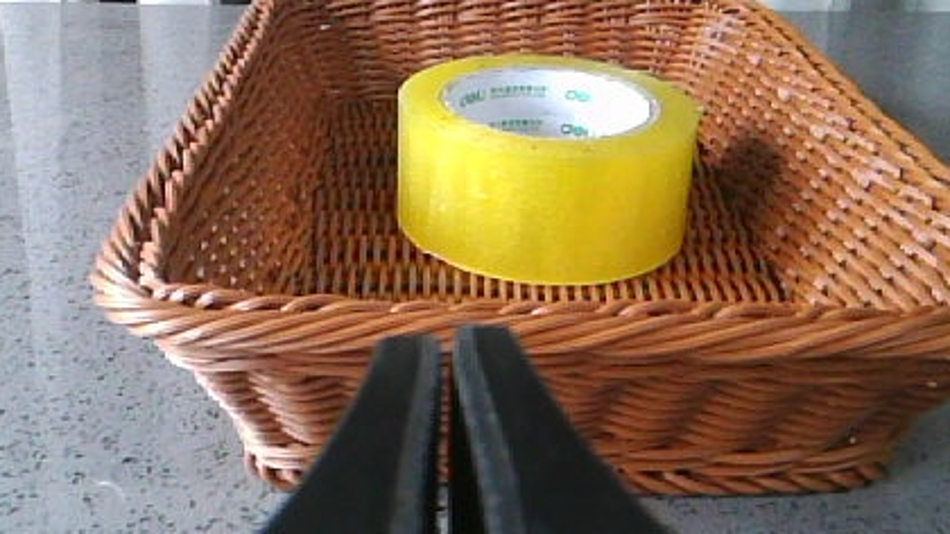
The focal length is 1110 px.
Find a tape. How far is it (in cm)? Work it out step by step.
Position in the image: (543, 173)
Opposite edges: (398, 157), (689, 181)
Size in the image = √((689 - 398)² + (181 - 157)²) = 292 px
True size ≈ 10.4 cm
Depth = focal length · true size / size in the image = 1110 · 10.4 / 292 = 39.5 cm
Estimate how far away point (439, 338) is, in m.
0.249
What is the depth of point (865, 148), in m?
0.376
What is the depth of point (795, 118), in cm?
43.4
